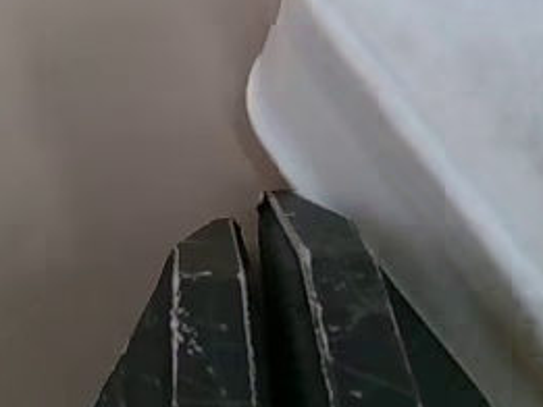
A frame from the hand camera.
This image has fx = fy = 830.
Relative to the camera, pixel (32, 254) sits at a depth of 99 mm.
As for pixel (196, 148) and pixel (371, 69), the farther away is pixel (196, 148).
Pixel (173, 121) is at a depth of 114 mm.
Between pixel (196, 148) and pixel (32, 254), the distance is 27 mm.
